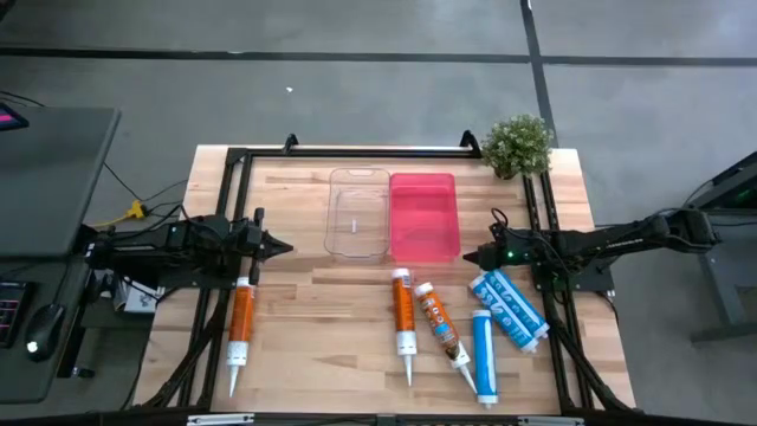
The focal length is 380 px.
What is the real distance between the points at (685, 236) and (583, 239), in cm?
18.5
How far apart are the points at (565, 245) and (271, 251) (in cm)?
68.4
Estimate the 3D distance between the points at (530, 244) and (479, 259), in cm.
12.5
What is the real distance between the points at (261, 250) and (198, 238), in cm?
14.1
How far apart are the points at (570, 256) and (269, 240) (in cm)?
69.7
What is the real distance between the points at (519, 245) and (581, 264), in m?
0.184
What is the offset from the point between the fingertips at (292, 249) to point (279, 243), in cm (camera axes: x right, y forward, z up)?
-2.8, -1.8, 1.6
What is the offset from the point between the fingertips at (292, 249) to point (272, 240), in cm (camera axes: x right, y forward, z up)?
-4.3, -2.6, 2.3
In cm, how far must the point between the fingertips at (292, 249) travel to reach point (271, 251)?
5.6
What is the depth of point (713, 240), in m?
0.746
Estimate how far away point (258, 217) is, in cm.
90.3
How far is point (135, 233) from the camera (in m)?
0.844
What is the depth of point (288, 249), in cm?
92.7
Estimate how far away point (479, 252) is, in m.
0.905
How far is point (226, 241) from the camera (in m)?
0.857
